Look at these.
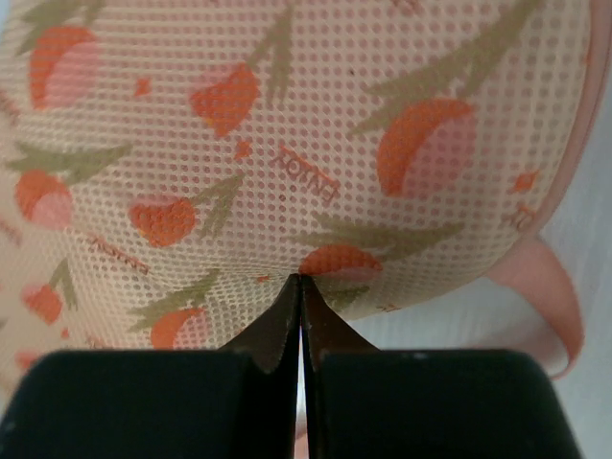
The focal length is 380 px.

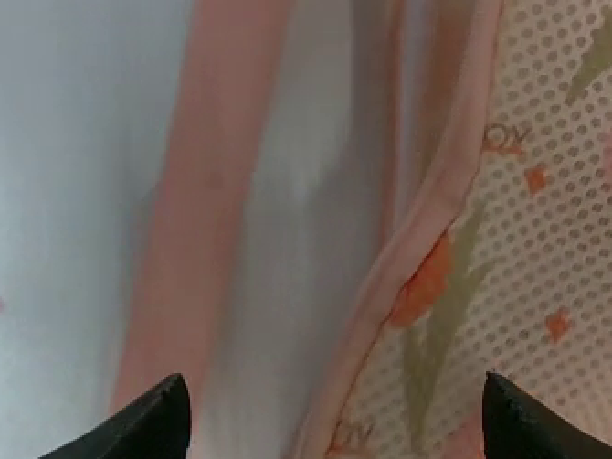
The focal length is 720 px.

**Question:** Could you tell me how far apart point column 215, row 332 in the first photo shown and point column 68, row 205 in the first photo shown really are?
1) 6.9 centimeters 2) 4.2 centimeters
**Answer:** 1

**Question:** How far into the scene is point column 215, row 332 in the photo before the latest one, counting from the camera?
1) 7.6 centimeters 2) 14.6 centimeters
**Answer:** 2

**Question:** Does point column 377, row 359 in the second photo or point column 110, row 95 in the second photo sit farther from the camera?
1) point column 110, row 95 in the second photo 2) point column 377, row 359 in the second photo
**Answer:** 1

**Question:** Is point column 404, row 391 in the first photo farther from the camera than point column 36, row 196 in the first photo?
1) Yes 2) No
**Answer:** 2

